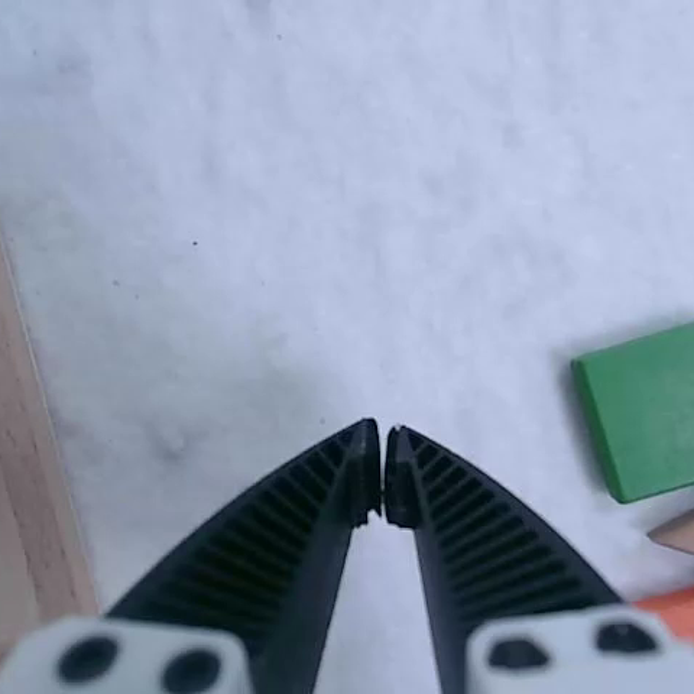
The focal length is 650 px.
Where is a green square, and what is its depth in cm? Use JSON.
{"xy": [665, 404], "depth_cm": 15.9}
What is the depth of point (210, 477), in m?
0.174
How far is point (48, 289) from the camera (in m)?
0.174
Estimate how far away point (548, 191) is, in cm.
16.7
